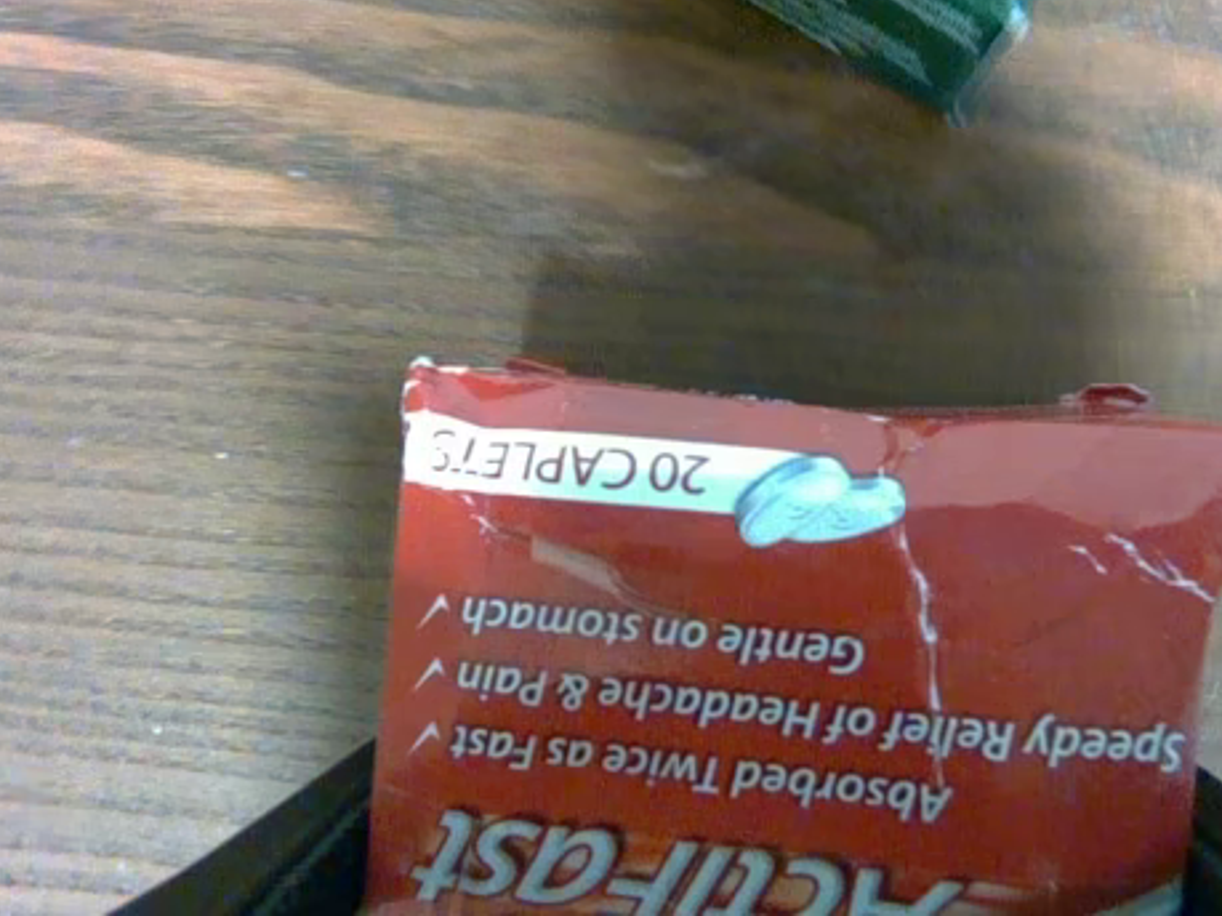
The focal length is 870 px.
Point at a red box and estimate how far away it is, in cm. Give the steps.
Position in the image: (813, 621)
Opposite edges: (389, 635), (1201, 668)
Size in the image = √((1201 - 389)² + (668 - 635)²) = 813 px
Actual size ≈ 6.2 cm
Distance from the camera = focal length × actual size / size in the image = 870 × 6.2 / 813 = 6.6 cm
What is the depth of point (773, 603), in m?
0.065
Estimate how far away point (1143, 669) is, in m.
0.065
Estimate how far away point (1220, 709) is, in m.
0.103
